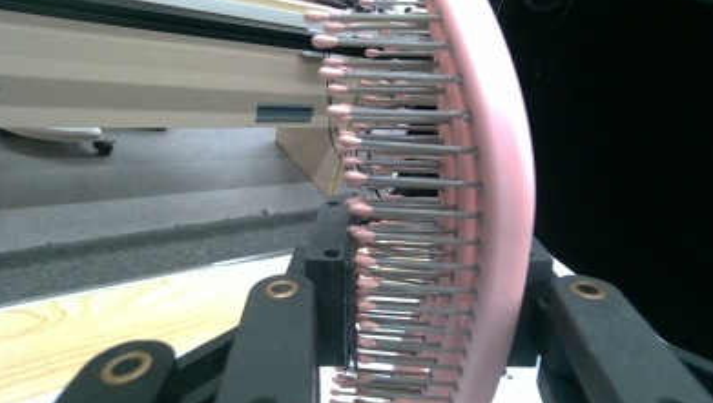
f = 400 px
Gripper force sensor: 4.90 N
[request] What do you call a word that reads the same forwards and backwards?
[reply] It is called a palindrome.
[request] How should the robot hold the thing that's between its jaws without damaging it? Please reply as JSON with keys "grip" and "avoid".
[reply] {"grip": "hold it gently but firmly by its solid pink body", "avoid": "squeezing or bending the thin pins"}
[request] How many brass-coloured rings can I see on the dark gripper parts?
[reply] There are three brass-coloured rings.
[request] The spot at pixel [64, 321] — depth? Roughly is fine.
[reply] about 12 in
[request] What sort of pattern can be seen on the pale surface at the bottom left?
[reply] It has a light wood-grain pattern.
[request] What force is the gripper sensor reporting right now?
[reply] 4.90 N
